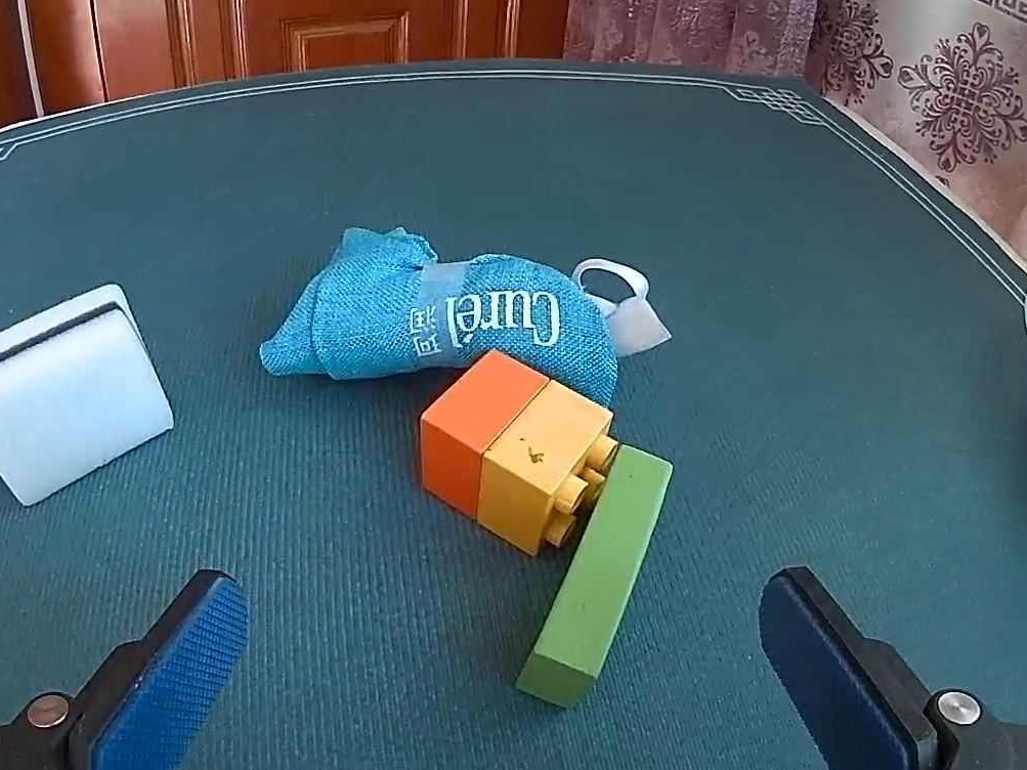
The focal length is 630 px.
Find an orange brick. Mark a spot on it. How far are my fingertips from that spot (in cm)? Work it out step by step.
Where the fingertips would meet: at (506, 554), depth ≈ 13.1 cm
Orange brick: at (477, 408), depth ≈ 15.6 cm
Forward = object depth - fingertip depth = 15.6 - 13.1 = 2.5 cm
Right of the fingertips ≈ -0.7 cm
Down from the fingertips ≈ -3.0 cm
Straight-line distance = sqrt(forward^2 + right^2 + down^2) = sqrt(2.5^2 + (-0.7)^2 + (-3.0)^2) = 4.0 cm
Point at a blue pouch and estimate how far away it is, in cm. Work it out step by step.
Location: (386, 306)
Opposite edges: (299, 297), (606, 326)
Size in pixels = sqrt((606 - 299)^2 + (326 - 297)^2) = 308 px
True size ≈ 8.9 cm
Distance = focal length * true size / size in pixels = 630 * 8.9 / 308 = 18.2 cm
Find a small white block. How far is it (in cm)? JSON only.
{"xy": [55, 394], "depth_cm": 14.2}
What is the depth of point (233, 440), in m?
0.181
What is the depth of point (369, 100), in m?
0.366
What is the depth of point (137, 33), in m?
0.697
